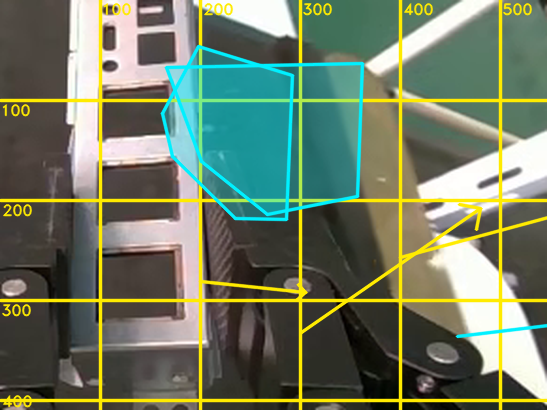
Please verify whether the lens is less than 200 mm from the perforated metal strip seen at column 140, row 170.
yes

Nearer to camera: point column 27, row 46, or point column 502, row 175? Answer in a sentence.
Of point column 27, row 46 and point column 502, row 175, nearest the camera position is point column 27, row 46.

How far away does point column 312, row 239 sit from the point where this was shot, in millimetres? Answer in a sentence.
Point column 312, row 239 sits 138 mm from the camera.

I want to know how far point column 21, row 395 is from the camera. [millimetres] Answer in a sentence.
Looking through the camera, point column 21, row 395 is about 94 mm away.

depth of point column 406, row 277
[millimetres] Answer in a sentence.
Point column 406, row 277 is at a depth of 372 mm.

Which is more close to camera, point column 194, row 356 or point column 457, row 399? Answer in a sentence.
Of point column 457, row 399 and point column 194, row 356, the one nearer the lens is point column 457, row 399.

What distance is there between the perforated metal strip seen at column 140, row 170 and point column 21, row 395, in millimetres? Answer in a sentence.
Point column 21, row 395 lies at a distance from the perforated metal strip seen at column 140, row 170 of about 75 mm.

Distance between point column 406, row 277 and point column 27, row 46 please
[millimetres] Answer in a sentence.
The segment joining point column 406, row 277 and point column 27, row 46 has a length of 190 mm.

